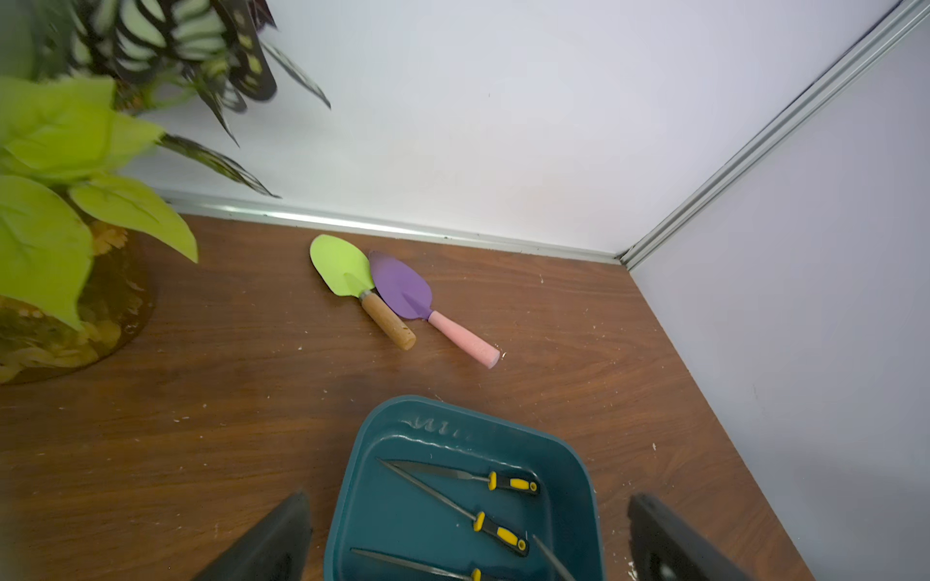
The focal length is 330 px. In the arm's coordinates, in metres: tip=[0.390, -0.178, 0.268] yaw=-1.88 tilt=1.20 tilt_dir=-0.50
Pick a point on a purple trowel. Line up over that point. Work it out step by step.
Purple trowel: at (405, 291)
Going straight down, the gripper lands at: (333, 567)
Offset right in the image ≈ 0.019 m
Offset up in the image ≈ 0.281 m
Image right, in the arm's axes = (cos(yaw), sin(yaw)) = (cos(-1.88), sin(-1.88)) = (-0.304, -0.953)
Image up, in the arm's axes = (-sin(yaw), cos(yaw)) = (0.953, -0.304)
Move = offset right · image right + offset up · image up = 0.019 · (-0.304, -0.953) + 0.281 · (0.953, -0.304) = (0.262, -0.104) m
Goal = tip + move = (0.390, -0.178) + (0.262, -0.104) = (0.652, -0.282) m
Distance to move = √(0.262² + (-0.104)²) = 0.282 m
Lined up before moving (within 0.02 m)? 0.282 ≥ 0.02, so no
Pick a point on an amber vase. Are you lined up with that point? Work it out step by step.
Amber vase: at (114, 317)
Going straight down, the gripper lands at: (333, 567)
Offset right in the image ≈ -0.215 m
Offset up in the image ≈ 0.147 m
Image right, in the arm's axes = (cos(yaw), sin(yaw)) = (cos(-1.88), sin(-1.88)) = (-0.304, -0.953)
Image up, in the arm's axes = (-sin(yaw), cos(yaw)) = (0.953, -0.304)
Move = offset right · image right + offset up · image up = -0.215 · (-0.304, -0.953) + 0.147 · (0.953, -0.304) = (0.205, 0.160) m
Goal = tip + move = (0.390, -0.178) + (0.205, 0.160) = (0.595, -0.018) m
Distance to move = √(0.205² + 0.160²) = 0.260 m
Lined up (within 0.02 m)? 0.260 ≥ 0.02, so no
